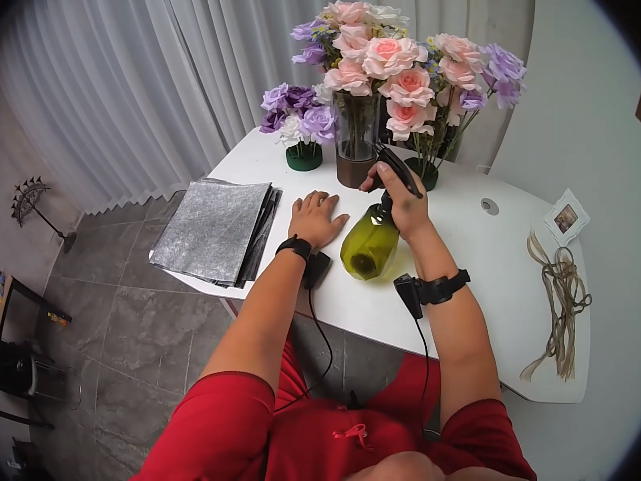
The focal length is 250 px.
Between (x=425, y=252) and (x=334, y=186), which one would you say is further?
(x=334, y=186)

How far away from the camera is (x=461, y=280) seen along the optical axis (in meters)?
0.314

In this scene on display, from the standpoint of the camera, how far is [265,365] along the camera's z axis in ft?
0.834

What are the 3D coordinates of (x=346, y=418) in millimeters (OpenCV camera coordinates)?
(40, 251, 280)

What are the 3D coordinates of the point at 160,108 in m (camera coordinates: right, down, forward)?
(-0.923, -0.787, 1.066)

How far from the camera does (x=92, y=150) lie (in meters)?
1.179

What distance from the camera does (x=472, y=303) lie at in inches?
11.83

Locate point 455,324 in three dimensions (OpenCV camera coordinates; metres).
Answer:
(0.192, 0.116, 0.297)

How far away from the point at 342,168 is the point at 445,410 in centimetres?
53.0

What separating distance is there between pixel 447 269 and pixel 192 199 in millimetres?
619

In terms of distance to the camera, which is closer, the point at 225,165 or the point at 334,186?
the point at 334,186

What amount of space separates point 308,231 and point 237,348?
0.277 m

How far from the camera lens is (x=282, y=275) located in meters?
0.360

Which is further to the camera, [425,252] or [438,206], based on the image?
[438,206]

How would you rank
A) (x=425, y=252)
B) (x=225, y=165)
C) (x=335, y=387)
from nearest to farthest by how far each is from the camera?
(x=425, y=252) < (x=225, y=165) < (x=335, y=387)

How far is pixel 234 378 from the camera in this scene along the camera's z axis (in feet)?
0.720

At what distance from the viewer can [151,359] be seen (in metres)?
1.061

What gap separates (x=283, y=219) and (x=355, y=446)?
475mm

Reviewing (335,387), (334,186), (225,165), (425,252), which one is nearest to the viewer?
(425,252)

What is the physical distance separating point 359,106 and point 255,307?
401 mm

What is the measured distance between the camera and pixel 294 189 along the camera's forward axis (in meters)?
0.609

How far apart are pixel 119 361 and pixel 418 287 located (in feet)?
5.732

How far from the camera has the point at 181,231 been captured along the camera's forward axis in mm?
547
